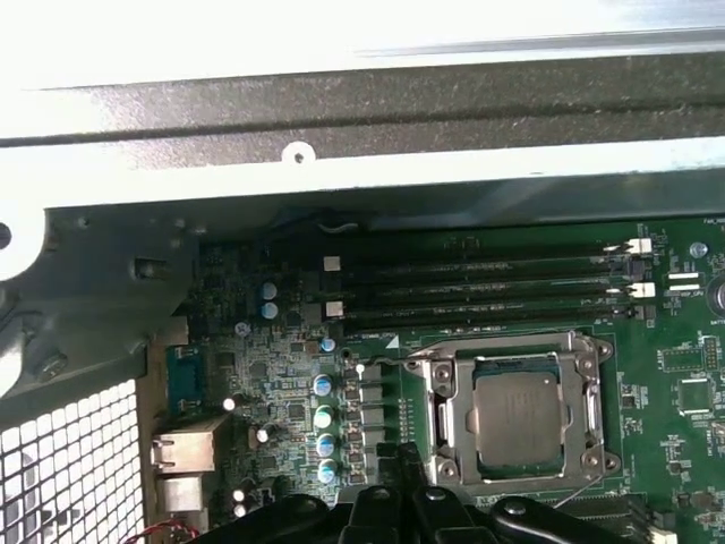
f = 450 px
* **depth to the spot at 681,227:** 22.2 cm
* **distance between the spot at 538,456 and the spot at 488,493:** 3.0 cm
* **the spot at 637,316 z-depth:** 20.4 cm
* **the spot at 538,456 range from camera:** 21.0 cm
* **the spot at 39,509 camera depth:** 12.4 cm
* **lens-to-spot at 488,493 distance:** 21.4 cm
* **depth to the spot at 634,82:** 7.0 cm
